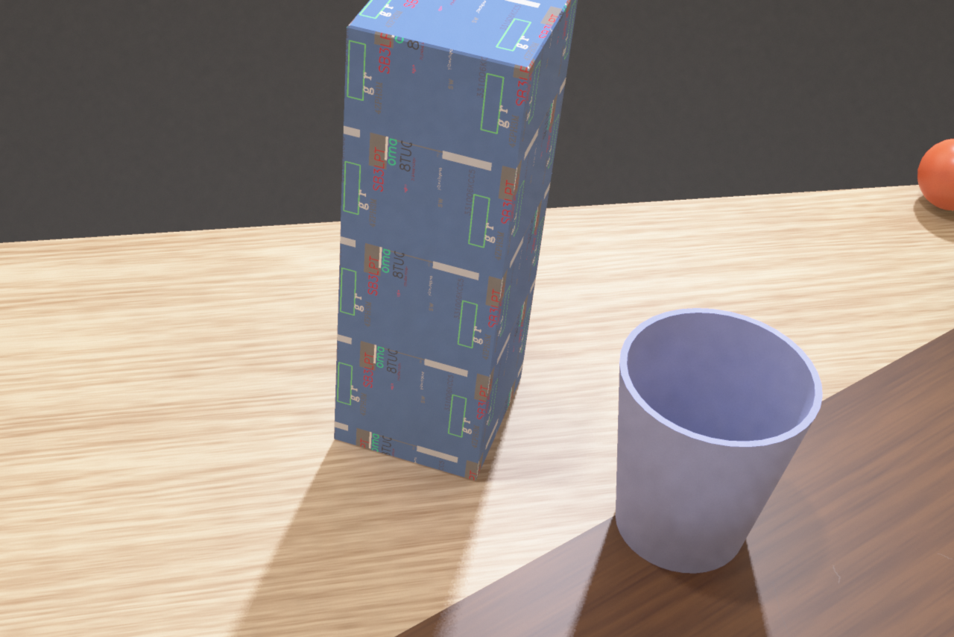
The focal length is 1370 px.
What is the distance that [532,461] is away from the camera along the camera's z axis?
637mm

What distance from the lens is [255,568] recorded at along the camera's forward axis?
1.886 ft

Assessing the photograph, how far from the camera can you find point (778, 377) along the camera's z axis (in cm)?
58.3

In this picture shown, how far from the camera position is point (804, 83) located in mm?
2667

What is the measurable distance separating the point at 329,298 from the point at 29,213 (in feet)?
5.11

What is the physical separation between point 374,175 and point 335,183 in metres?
1.75

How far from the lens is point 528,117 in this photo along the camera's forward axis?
50.9cm

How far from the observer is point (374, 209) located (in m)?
0.55

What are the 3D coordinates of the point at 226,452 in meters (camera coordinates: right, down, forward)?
(-0.114, 0.061, 0.624)

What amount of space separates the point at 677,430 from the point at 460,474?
0.13 meters

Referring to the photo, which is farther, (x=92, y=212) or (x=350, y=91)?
(x=92, y=212)

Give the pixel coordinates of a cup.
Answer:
[711,394]

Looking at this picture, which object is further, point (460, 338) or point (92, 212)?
point (92, 212)

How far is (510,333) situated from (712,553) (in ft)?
0.42

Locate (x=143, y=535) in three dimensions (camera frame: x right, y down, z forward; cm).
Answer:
(-14.2, 9.3, 58.3)

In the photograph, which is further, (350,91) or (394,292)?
(394,292)

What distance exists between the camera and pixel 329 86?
250.3 centimetres

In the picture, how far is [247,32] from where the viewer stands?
2.63 meters
